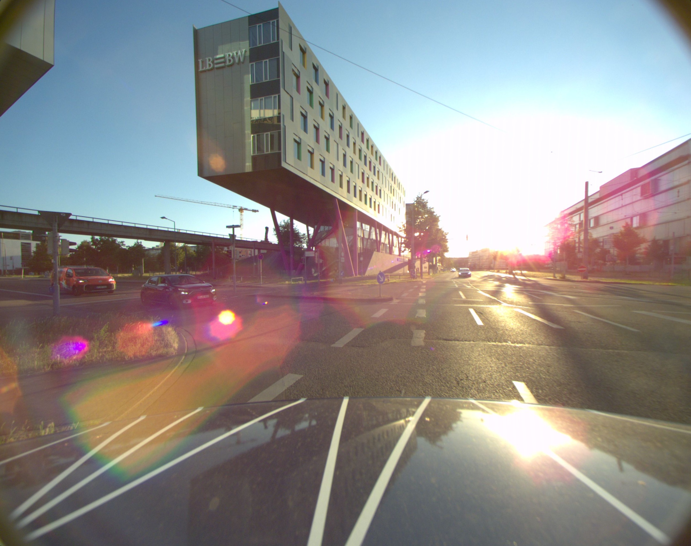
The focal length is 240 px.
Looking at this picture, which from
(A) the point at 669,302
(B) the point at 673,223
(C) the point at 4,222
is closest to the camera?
(A) the point at 669,302

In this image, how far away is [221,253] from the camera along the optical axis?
2196 inches

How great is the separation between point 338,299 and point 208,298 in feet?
19.0

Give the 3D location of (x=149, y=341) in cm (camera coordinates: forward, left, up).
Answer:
(577, 469, -156)

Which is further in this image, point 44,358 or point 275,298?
point 275,298

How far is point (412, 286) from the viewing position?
66.6 feet

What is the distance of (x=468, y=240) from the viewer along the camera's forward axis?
102 ft

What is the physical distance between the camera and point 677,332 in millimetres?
5534

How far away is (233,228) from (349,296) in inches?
354

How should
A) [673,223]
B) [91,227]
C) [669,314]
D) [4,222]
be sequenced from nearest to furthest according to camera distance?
1. [669,314]
2. [4,222]
3. [91,227]
4. [673,223]

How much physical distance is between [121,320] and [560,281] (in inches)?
1157

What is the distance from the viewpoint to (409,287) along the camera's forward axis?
64.2 feet

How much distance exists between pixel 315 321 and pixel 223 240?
4117 cm

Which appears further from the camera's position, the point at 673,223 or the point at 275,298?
the point at 673,223

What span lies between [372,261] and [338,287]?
1143 inches

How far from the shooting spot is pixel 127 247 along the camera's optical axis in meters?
39.9

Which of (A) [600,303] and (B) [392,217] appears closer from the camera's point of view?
(A) [600,303]

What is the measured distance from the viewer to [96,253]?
4246 centimetres

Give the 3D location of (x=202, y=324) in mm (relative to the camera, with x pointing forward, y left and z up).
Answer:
(7857, 4686, -1570)

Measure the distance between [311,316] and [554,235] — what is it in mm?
27126

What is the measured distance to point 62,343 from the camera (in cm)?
571

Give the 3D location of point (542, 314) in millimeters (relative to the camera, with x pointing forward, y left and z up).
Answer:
(7965, -6418, -1291)

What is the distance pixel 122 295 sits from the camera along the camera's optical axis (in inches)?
666
